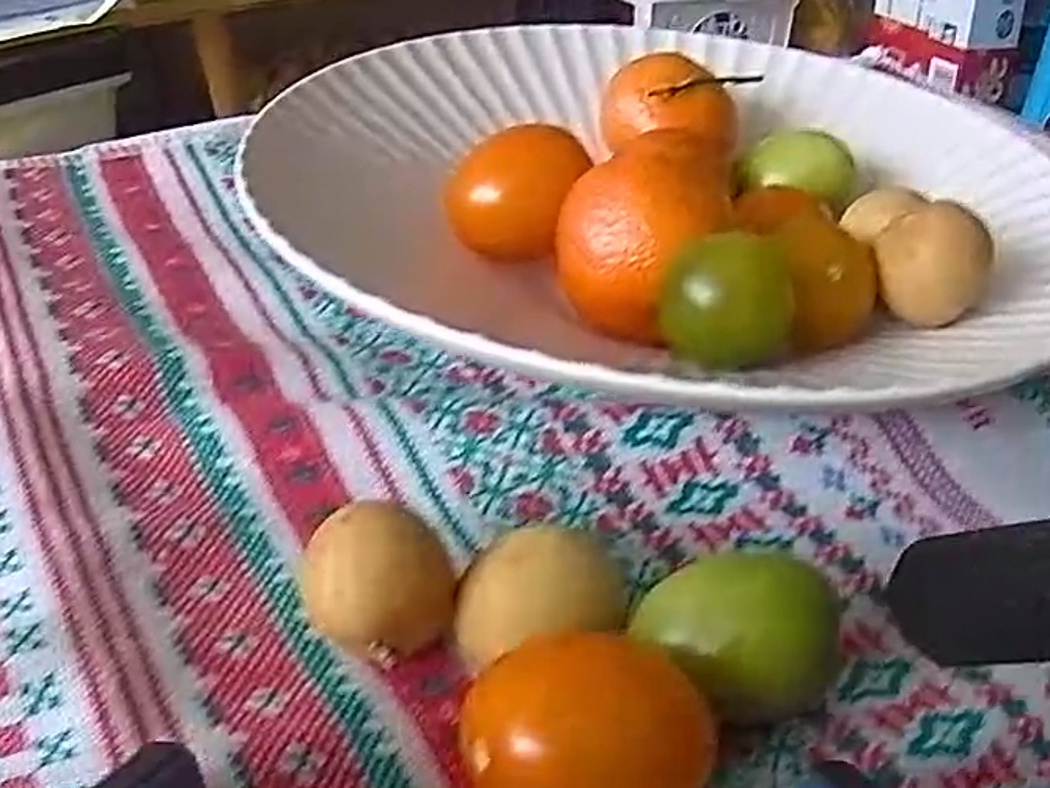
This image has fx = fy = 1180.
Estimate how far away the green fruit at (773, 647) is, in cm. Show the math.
Physical size ~ 3.0 cm
Edge pixels: (682, 565), (825, 693)
Size in the image = sqrt((825 - 682)**2 + (693 - 565)**2) = 192 px
Depth = focal length * physical size / size in the image = 1180 * 3.0 / 192 = 18.4 cm
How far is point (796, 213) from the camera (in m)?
0.268
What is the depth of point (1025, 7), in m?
1.336
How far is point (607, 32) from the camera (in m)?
0.350
